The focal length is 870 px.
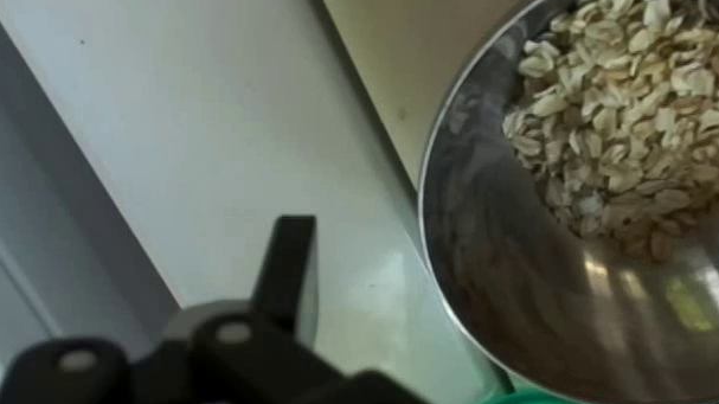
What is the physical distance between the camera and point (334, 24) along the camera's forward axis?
25.2 cm

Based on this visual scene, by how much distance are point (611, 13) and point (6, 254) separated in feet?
0.772

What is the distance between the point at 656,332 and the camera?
0.246 m

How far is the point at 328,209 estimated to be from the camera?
276 millimetres

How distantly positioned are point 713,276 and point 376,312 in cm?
10.7

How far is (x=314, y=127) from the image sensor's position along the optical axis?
0.265 meters

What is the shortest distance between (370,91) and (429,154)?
6.4cm

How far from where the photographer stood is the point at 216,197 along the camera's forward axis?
0.903ft

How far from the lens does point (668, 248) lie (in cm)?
25.5

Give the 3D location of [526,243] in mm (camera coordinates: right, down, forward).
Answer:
(48, 12, 251)

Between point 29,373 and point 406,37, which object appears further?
point 406,37

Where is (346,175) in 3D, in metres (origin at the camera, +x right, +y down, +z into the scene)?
(-0.004, -0.008, 0.271)

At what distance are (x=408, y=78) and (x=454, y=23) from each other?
0.021m

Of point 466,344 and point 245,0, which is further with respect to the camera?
point 466,344

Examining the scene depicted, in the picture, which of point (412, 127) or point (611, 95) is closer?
point (611, 95)

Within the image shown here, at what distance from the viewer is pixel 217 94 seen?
26.1cm

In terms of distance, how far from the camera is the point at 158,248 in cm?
28.2

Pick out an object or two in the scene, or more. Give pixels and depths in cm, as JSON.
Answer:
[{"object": "silver bowl", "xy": [494, 224], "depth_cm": 24.3}]
